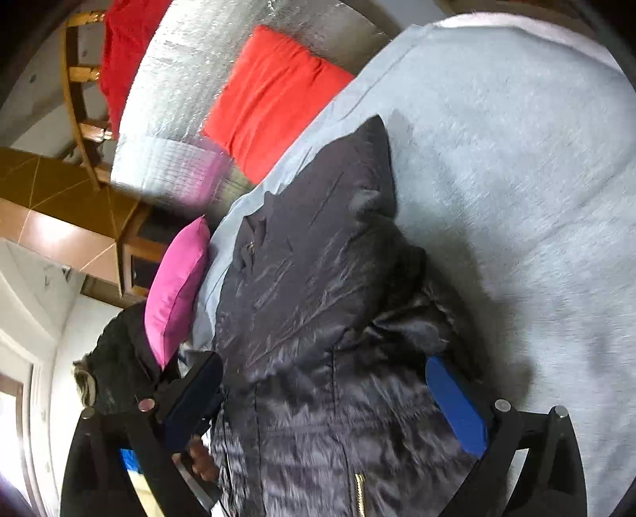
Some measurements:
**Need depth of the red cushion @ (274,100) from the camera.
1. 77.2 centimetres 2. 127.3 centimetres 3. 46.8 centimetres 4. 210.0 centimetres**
3

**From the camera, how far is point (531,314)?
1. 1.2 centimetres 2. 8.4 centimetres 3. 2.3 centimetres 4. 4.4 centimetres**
2

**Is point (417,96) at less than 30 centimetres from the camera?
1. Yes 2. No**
1

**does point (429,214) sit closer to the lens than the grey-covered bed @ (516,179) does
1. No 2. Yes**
1

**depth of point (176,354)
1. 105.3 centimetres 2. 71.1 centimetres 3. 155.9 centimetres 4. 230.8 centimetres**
2

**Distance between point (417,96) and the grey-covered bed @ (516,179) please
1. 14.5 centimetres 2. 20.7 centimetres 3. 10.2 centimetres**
1

